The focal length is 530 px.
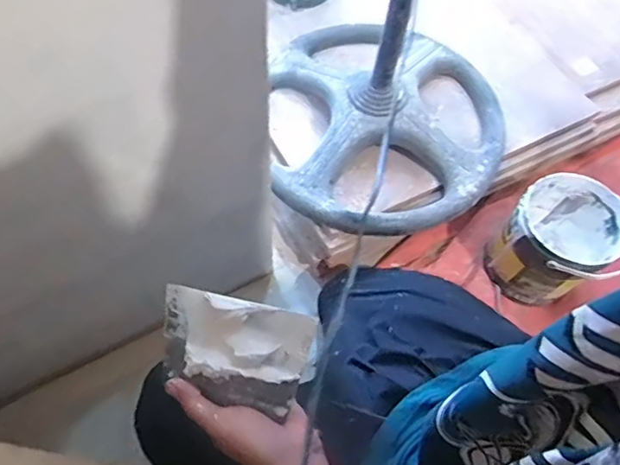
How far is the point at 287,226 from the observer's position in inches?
40.98

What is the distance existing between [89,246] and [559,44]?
1.067 meters

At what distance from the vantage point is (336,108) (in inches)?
36.83

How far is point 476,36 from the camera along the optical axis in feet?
4.136

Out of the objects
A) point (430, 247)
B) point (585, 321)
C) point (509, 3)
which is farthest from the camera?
point (509, 3)

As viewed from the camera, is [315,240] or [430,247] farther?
[430,247]

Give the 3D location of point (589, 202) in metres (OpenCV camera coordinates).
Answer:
(0.486, -0.052, 0.956)

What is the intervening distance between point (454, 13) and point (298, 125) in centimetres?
53.5

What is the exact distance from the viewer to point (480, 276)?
3.240 feet

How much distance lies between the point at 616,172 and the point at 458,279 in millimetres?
477

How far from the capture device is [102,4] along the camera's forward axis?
39.3 centimetres

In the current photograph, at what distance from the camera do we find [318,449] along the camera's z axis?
438 millimetres

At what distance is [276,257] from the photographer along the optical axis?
1013 millimetres

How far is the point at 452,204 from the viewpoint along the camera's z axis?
2.915ft

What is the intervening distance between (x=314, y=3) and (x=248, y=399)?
3.163 feet

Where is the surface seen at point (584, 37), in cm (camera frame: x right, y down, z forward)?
(57.0, -40.6, 114.1)

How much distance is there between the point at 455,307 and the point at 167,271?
0.399 meters

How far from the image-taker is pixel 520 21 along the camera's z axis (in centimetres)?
118.7

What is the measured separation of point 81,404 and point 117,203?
1.504 ft

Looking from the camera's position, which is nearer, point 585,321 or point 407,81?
point 585,321

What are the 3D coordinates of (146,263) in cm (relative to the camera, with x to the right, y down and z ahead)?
(-22.6, 4.2, 71.4)

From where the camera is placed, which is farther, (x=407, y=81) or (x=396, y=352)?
(x=407, y=81)

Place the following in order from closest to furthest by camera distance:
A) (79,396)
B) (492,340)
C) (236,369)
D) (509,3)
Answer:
(236,369)
(492,340)
(79,396)
(509,3)
